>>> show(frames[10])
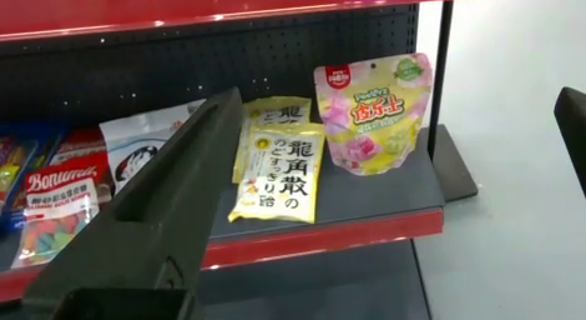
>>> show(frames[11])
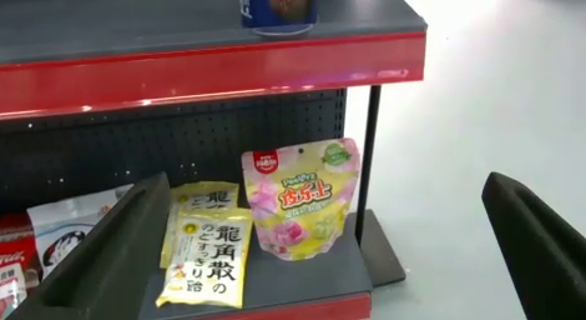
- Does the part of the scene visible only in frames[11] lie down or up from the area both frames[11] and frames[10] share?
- Up.
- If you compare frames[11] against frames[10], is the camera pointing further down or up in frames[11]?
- Up.
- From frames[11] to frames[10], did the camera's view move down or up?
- Down.
